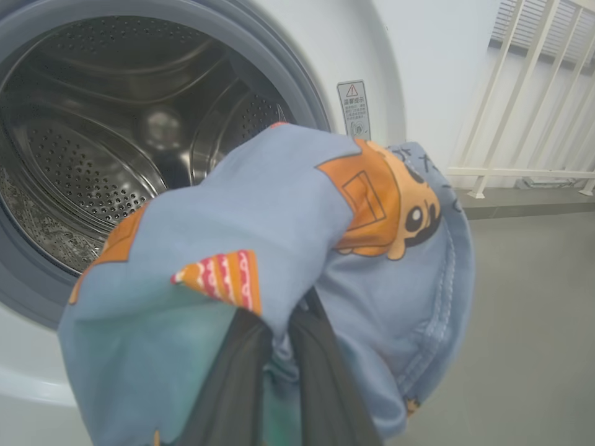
the spot at pixel (139, 103) depth estimate: 0.464m
the spot at pixel (559, 391) depth estimate: 0.662m
the spot at pixel (503, 344) depth estimate: 0.769m
